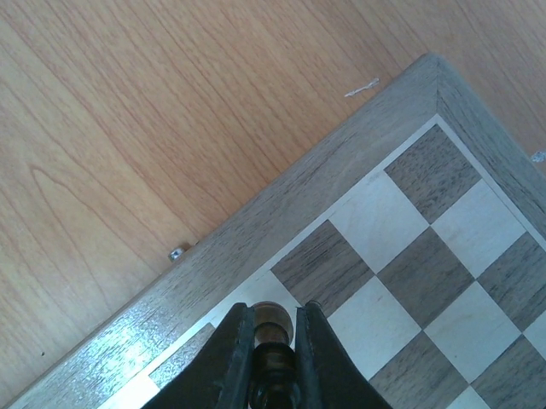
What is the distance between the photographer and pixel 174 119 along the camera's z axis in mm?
156

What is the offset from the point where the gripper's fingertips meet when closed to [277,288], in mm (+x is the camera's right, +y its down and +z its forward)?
(1, -1, 36)

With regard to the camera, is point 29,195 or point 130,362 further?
point 29,195

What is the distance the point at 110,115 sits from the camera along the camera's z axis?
15.3 centimetres

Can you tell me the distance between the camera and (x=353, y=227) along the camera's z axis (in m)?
0.135

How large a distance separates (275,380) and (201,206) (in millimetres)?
94

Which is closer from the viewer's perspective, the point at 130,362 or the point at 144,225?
the point at 130,362

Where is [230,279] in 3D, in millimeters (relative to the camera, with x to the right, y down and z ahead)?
(-17, 29, 131)

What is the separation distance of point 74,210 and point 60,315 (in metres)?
0.047

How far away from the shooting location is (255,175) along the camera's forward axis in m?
0.157

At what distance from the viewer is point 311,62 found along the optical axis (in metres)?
0.161

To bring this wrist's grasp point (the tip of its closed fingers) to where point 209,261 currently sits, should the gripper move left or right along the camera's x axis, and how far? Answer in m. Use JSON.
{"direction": "left", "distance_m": 0.026}

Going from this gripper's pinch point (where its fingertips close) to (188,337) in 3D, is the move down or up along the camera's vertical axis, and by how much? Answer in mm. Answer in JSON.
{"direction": "down", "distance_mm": 18}

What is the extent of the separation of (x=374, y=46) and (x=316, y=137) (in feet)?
0.180

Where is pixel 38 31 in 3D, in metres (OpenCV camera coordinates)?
(-0.108, -0.080, 0.152)

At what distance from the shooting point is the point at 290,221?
0.436 ft

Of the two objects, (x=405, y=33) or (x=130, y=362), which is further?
(x=405, y=33)

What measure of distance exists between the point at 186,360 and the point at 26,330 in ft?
0.258

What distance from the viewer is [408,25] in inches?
6.54

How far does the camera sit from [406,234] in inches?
5.35

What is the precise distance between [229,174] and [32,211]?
0.090 metres

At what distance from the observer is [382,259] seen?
0.135 meters

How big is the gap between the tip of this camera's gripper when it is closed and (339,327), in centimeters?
4.7

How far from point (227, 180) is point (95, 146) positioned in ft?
0.205

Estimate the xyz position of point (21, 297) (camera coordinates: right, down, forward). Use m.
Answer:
(-0.112, 0.042, 0.148)
